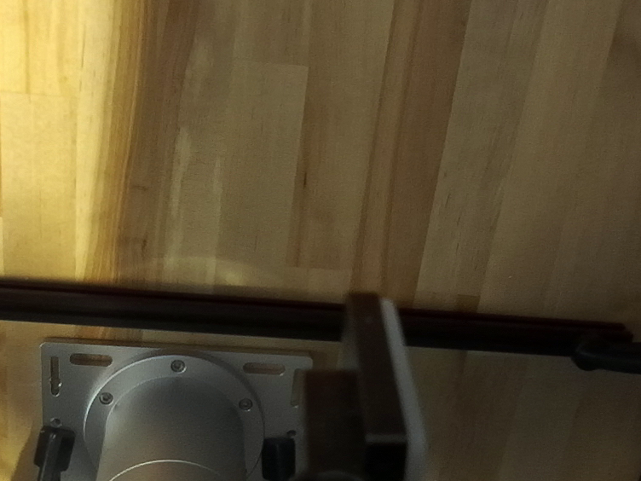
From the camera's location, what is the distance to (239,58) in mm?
556

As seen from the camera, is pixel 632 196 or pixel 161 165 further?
pixel 632 196

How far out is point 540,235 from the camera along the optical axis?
24.41 inches

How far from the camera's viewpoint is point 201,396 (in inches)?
22.52

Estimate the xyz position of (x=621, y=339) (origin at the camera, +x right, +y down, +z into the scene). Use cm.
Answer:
(20.8, 7.0, 63.7)

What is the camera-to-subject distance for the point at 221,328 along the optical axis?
59.4 centimetres

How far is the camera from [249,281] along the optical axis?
1.979 feet

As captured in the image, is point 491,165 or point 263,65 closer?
point 263,65

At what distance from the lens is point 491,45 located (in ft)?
1.883

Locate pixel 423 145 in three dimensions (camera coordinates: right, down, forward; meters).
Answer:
(0.064, -0.059, 0.588)

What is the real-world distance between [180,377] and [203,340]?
34 mm

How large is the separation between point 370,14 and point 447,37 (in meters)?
0.050

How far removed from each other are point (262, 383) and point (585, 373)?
0.234 metres

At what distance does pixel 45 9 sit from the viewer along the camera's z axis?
53.2cm

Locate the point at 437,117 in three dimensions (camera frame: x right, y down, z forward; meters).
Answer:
(0.073, -0.076, 0.584)

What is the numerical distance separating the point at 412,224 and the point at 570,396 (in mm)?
183

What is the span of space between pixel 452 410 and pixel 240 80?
28.1cm

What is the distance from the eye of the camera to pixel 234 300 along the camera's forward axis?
23.67 inches

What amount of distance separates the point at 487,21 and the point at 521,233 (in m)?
0.140

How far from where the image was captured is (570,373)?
2.152 feet
